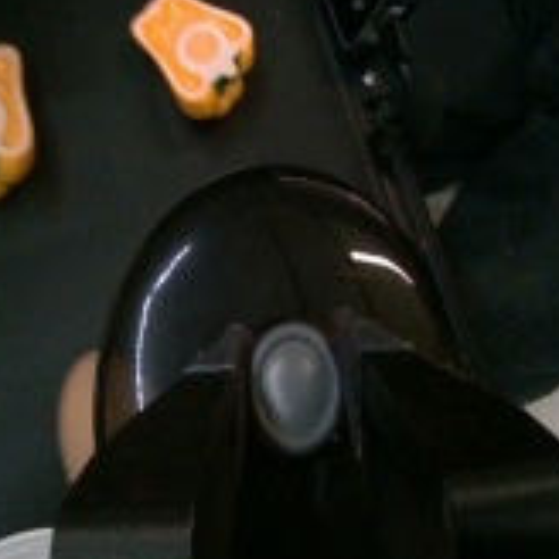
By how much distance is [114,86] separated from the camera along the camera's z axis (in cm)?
29.4

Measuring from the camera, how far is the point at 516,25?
0.513 meters

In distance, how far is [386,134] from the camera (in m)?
0.315

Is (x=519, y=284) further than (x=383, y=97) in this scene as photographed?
Yes

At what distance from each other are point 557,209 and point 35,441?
0.453 meters

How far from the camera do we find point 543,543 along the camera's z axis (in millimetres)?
72

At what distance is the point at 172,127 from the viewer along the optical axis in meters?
0.295

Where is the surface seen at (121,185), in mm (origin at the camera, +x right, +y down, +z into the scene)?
(-83, -37, 281)

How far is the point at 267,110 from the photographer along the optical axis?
310 millimetres

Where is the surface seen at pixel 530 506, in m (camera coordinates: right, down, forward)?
(0.034, 0.023, 0.072)

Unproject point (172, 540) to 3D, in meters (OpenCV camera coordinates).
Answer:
(-0.014, 0.026, 0.070)

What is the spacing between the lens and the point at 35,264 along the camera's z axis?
10.32 inches

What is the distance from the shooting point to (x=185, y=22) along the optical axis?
0.294 m

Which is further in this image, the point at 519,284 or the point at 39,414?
the point at 519,284

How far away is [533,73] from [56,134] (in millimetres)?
456

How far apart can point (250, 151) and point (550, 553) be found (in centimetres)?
25.0

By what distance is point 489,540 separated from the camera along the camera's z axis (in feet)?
0.234

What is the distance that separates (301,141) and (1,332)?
0.174 m

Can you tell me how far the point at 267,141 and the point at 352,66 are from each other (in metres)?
0.068

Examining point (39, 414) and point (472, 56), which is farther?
point (472, 56)

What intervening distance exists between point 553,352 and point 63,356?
44.5 centimetres
